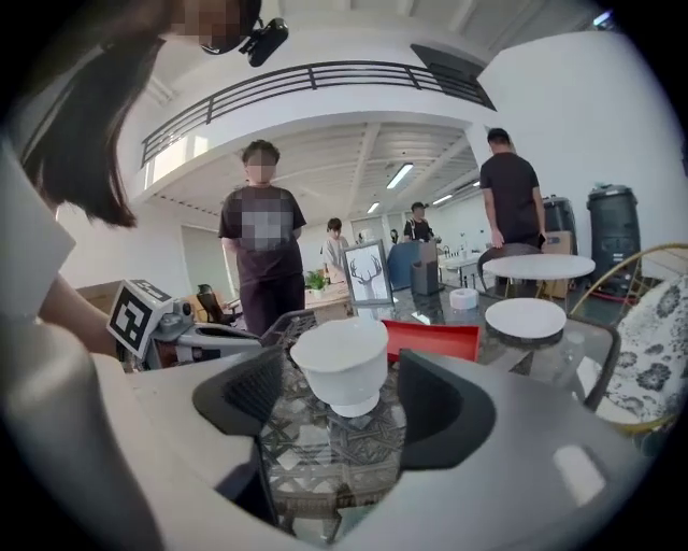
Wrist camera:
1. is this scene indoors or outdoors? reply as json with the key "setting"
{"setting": "indoors"}
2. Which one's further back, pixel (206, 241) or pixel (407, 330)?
pixel (206, 241)
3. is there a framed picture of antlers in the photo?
yes, there's a framed picture with antlers standing on the table.
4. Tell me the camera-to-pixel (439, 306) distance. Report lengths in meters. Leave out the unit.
0.39
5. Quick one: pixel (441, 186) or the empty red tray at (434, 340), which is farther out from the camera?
pixel (441, 186)
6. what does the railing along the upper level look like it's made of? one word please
metal
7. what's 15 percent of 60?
it's 9
